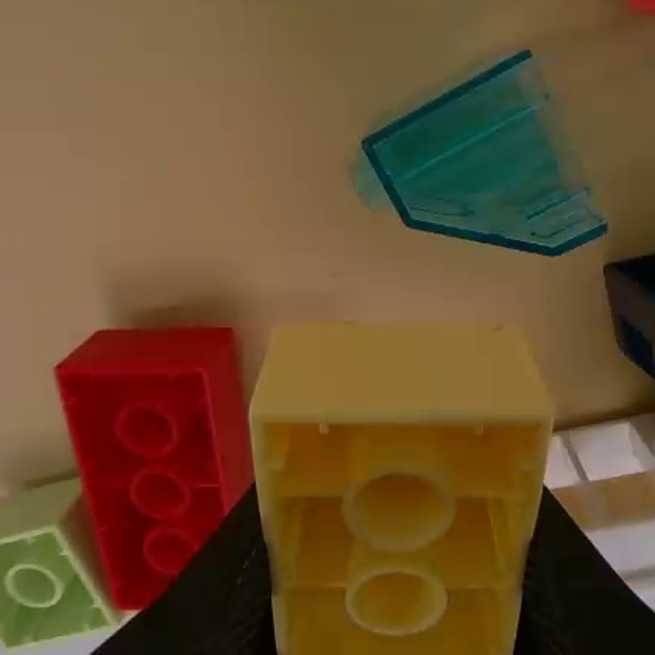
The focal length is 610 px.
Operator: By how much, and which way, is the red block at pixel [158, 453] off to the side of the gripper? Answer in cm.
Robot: Close to 4.8 cm left.
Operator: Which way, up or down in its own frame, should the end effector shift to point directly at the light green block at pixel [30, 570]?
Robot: Go down.
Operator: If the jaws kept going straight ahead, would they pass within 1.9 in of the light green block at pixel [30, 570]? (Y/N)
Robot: N
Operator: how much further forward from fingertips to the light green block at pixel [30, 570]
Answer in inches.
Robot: I'd say 1.2 in.
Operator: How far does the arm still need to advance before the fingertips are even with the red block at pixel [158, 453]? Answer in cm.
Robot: The red block at pixel [158, 453]: 3.0 cm.
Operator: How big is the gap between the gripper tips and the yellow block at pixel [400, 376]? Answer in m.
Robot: About 0.034 m.
